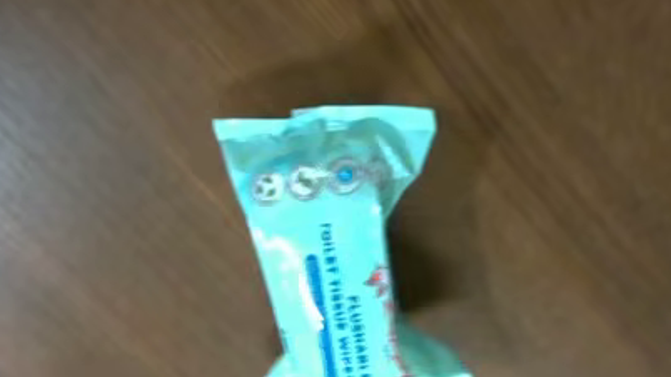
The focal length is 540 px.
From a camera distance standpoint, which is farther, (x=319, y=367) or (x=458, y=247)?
(x=458, y=247)

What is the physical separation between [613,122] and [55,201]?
244 millimetres

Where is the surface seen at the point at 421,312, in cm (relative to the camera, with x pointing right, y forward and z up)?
(3.9, 24.1, -5.6)

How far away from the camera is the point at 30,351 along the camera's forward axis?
243mm

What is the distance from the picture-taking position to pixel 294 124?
213mm

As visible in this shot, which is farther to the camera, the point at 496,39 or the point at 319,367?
the point at 496,39

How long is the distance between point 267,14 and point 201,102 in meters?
0.046

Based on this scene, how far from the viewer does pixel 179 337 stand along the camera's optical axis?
0.242 meters

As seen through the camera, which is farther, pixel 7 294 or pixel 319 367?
pixel 7 294

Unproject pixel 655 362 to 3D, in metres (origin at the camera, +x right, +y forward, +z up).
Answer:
(0.151, 0.243, -0.082)

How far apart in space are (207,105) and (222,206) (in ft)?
0.140

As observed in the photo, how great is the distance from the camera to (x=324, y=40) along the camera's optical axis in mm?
231

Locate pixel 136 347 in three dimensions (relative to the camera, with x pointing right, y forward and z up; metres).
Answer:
(-0.090, 0.242, -0.072)

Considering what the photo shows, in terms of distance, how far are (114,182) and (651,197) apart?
0.774ft

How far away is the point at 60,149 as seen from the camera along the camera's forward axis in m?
0.236

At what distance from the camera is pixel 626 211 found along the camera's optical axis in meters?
0.237

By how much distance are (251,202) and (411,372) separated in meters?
0.089

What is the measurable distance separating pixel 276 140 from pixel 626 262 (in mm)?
165

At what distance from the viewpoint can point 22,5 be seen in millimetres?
231

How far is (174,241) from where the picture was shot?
0.238 meters

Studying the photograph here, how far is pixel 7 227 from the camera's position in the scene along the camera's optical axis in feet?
0.783
